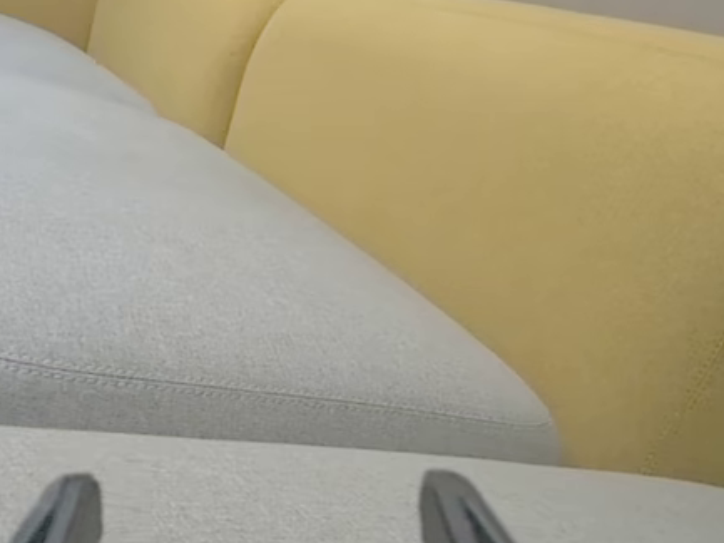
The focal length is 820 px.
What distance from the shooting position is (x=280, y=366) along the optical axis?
571 mm

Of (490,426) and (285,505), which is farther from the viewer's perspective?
(490,426)

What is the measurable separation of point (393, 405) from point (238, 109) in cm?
106.5

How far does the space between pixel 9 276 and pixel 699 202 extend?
1.822 ft

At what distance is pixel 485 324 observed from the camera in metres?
0.894

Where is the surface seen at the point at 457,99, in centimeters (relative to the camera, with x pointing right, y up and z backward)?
(10.8, 19.5, -103.5)

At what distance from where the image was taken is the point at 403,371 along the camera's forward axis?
0.648m

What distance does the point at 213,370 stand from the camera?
1.753 feet

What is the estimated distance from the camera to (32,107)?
3.476 ft

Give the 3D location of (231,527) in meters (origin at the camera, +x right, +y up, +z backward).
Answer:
(-0.046, -0.091, -0.280)

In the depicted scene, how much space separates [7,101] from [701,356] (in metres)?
0.861

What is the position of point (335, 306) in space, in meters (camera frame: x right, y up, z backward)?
(-0.022, -0.030, -0.691)

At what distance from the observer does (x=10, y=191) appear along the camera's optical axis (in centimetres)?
68.3

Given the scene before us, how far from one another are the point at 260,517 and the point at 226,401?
242 millimetres

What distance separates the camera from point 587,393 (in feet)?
2.533

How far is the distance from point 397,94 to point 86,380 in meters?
0.760

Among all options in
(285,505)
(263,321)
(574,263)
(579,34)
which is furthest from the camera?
(579,34)

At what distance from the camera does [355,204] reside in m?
1.166

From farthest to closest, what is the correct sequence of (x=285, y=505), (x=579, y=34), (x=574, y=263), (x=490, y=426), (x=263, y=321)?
1. (x=579, y=34)
2. (x=574, y=263)
3. (x=490, y=426)
4. (x=263, y=321)
5. (x=285, y=505)

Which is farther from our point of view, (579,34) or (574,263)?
(579,34)

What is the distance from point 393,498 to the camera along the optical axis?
354mm

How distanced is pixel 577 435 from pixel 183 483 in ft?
1.789

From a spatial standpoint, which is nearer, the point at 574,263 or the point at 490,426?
the point at 490,426
